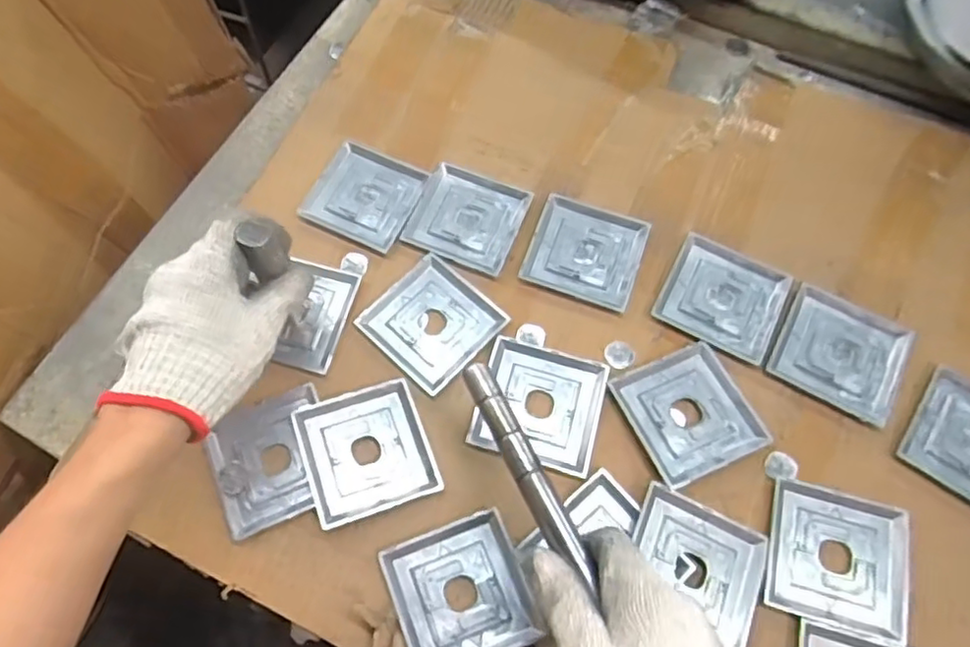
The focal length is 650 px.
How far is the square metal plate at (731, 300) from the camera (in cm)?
53.8
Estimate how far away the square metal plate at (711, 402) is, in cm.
49.0
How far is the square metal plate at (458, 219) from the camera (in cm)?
56.8
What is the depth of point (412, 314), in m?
0.524
